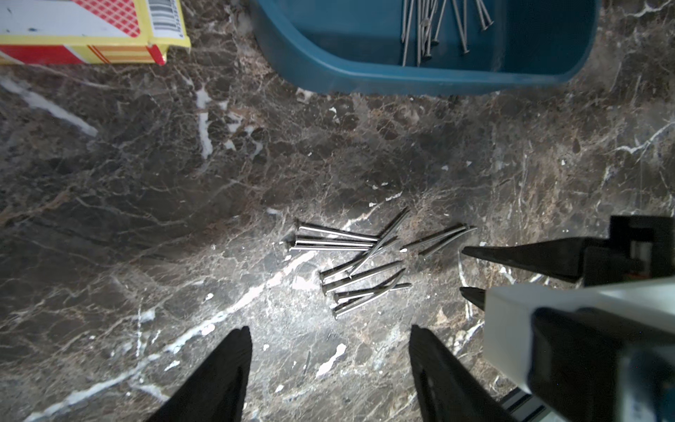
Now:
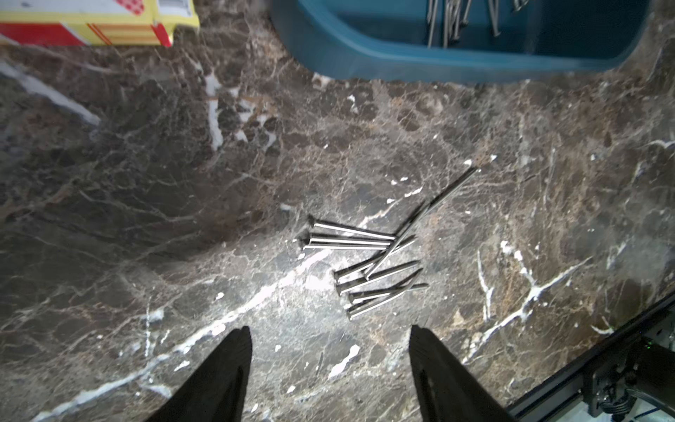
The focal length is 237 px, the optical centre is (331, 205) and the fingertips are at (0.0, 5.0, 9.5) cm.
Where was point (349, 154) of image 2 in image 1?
[332, 161]
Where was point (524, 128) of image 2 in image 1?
[496, 136]
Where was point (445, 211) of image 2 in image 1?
[425, 214]
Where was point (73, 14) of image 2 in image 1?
[76, 38]
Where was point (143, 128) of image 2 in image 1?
[138, 139]
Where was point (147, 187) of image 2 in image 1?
[141, 193]
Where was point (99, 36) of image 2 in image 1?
[98, 56]
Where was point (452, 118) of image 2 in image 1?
[429, 127]
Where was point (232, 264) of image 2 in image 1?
[221, 266]
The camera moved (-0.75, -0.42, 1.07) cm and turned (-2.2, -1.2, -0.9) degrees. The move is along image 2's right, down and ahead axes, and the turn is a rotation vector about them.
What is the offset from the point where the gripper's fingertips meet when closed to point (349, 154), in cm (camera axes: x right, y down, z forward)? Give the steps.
Same point in image 1: (332, 161)
Lens distortion: small
With the camera's turn undone = (332, 161) rotated by (2.2, 1.2, 0.9) degrees = (338, 152)
Shift in x = 338 - 349 = -11 px
Pixels from centre = 338 - 331 = 7 px
Depth = (focal length × move right - pixels from centre × move ahead) / shift = (237 × (-0.75) - 7 × 1.07) / (-11) = (-177.75 - 7.49) / (-11) = -185.24 / (-11) = 16.8 cm
Right of the camera ≈ 1.3 cm
Down from the camera ≈ -3.3 cm
Offset = (right, down, depth) - fingertips = (1.3, -3.3, 16.8) - (0.0, 5.0, 9.5) = (1.3, -8.3, 7.3) cm
Would closing now pinch that exact spot? no
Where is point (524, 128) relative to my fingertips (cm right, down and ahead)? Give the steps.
Same point in image 1: (496, 136)
Lens distortion: small
With the camera's turn undone = (496, 136) rotated by (2.2, 1.2, 0.9) degrees = (507, 128)
Shift in x = 507 - 524 = -17 px
Pixels from centre = 507 - 331 = 176 px
Depth = (focal length × move right - pixels from centre × move ahead) / shift = (237 × (-0.75) - 176 × 1.07) / (-17) = (-177.75 - 188.32) / (-17) = -366.07 / (-17) = 21.5 cm
Right of the camera ≈ 17.5 cm
Down from the camera ≈ -6.5 cm
Offset = (right, down, depth) - fingertips = (17.5, -6.5, 21.5) - (0.0, 5.0, 9.5) = (17.5, -11.5, 12.0) cm
Would closing now pinch that exact spot? no
